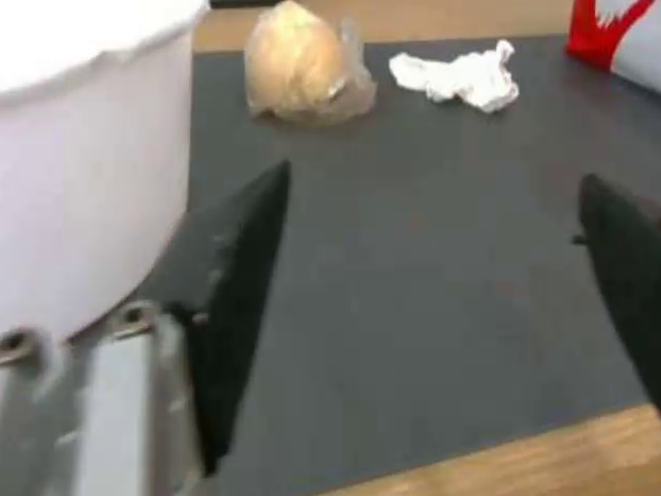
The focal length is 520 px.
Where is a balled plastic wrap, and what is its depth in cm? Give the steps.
Pixel: (303, 70)
Opposite edges: (244, 55), (368, 68)
Size in the image = √((368 - 244)² + (68 - 55)²) = 125 px
Real size ≈ 9.5 cm
Depth = focal length × real size / size in the image = 520 × 9.5 / 125 = 39.5 cm
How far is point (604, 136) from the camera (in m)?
0.388
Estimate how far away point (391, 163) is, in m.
0.342
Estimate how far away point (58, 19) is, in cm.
32.0
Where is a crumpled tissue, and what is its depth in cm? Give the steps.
Pixel: (458, 77)
Opposite edges: (403, 89), (511, 74)
Size in the image = √((511 - 403)² + (89 - 74)²) = 109 px
Real size ≈ 9.1 cm
Depth = focal length × real size / size in the image = 520 × 9.1 / 109 = 43.4 cm
